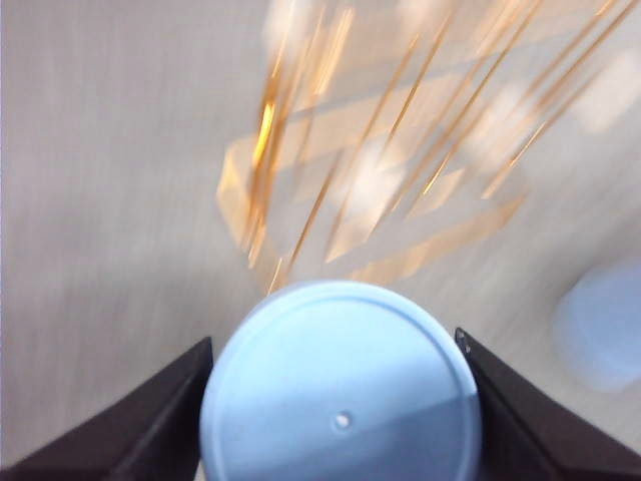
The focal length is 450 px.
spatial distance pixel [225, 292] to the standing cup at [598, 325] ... 293mm
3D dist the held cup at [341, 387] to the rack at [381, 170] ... 341mm
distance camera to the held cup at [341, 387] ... 95mm
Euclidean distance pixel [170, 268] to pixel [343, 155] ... 181mm
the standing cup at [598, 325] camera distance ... 363mm
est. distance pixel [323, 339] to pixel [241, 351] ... 17mm
